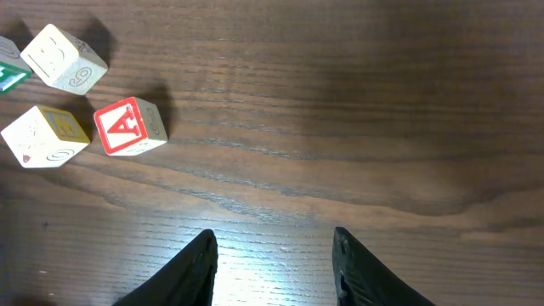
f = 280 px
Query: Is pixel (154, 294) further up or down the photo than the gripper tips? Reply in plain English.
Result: In the photo, pixel (154, 294) appears further down.
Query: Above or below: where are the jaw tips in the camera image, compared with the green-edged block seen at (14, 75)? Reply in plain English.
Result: The jaw tips appear below the green-edged block seen at (14, 75) in the camera image.
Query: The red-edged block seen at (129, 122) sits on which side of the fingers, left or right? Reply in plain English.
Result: Left, that's it.
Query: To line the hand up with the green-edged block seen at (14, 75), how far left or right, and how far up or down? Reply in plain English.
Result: Go 188 mm left and 39 mm up.
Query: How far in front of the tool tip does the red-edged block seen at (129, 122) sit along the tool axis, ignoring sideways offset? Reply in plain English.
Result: I'd say 92 mm.
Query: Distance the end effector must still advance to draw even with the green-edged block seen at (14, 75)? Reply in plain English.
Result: About 133 mm.
